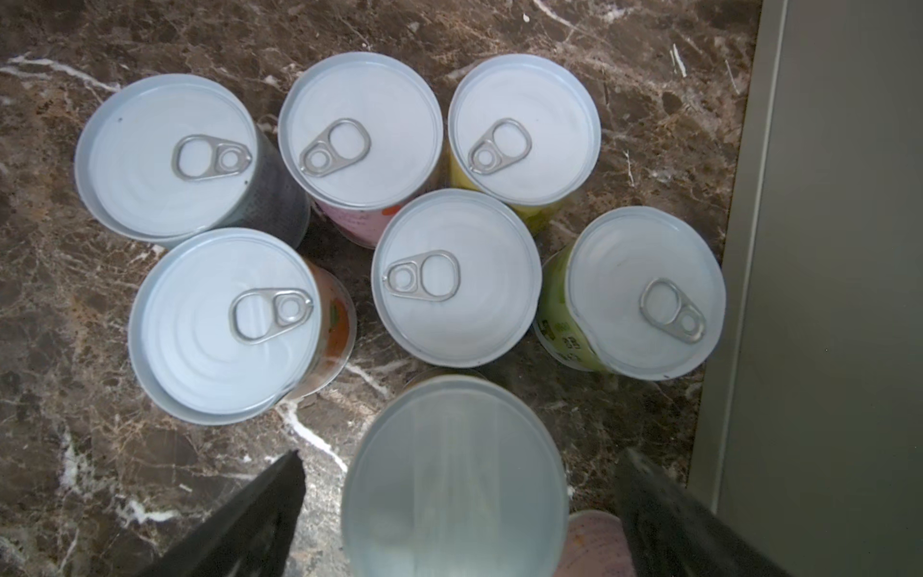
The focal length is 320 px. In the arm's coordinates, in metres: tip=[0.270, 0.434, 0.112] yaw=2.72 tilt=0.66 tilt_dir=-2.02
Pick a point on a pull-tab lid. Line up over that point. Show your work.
Pull-tab lid: at (645, 281)
Where the gripper would land: (457, 457)
Gap right in the picture ≈ 0.087 m
Gap up in the picture ≈ 0.062 m
Picture right, in the arm's axes = (cos(yaw), sin(yaw)) = (cos(2.72), sin(2.72)) = (-0.912, 0.409)
Picture up, in the arm's axes = (-sin(yaw), cos(yaw)) = (-0.409, -0.912)
Move = gap right × picture right + gap up × picture up = 0.087 × (-0.912, 0.409) + 0.062 × (-0.409, -0.912) = (-0.105, -0.021) m
Target = tip + move = (0.270, 0.434) + (-0.105, -0.021) = (0.165, 0.413) m
Length of the move = √((-0.105)² + (-0.021)²) = 0.107 m
Already lined up (within 0.02 m)? 0.107 ≥ 0.02, so no
